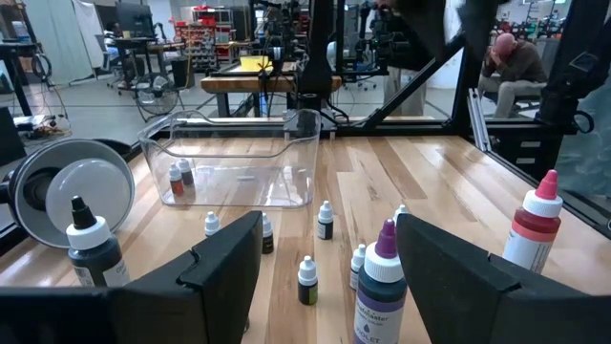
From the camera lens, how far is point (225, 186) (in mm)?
438

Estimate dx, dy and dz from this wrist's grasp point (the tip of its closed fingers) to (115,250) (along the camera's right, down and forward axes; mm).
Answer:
(-174, 46, 153)

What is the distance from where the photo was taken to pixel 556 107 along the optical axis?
0.818 meters

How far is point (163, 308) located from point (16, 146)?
3264mm

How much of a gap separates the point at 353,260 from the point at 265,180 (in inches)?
7.19

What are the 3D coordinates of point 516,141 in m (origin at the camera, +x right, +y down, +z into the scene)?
(0.580, -0.092, 0.850)

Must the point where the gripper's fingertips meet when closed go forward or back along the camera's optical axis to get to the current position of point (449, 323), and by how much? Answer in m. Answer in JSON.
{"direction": "back", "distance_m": 0.035}

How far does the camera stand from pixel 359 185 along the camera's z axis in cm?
51.2

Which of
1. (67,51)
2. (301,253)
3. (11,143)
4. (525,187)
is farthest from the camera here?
(67,51)

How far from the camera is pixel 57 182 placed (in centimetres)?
35.2

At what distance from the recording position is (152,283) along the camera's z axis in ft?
0.195

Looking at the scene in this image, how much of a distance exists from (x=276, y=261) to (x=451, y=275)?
288 millimetres

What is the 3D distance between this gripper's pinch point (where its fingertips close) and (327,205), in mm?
265

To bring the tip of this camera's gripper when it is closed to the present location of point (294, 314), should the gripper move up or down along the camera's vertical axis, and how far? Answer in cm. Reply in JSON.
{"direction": "down", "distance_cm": 10.7}

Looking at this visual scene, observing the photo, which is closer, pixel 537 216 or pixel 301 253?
pixel 537 216

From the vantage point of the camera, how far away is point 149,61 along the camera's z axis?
373.9 centimetres

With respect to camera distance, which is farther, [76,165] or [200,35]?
[200,35]

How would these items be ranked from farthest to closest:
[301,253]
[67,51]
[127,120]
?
[67,51]
[127,120]
[301,253]

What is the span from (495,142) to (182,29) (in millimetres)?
3780

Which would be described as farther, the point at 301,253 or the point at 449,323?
the point at 301,253

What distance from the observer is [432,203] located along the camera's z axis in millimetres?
456

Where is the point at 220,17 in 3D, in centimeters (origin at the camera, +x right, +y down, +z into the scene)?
(-101.5, -181.9, 355.4)

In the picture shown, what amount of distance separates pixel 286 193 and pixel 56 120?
3987mm

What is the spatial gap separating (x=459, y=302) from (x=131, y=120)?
3889mm

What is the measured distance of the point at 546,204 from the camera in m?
0.268

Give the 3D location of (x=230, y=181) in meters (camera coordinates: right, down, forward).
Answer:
(-0.108, 0.009, 0.433)

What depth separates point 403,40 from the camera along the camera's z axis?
6.217 ft
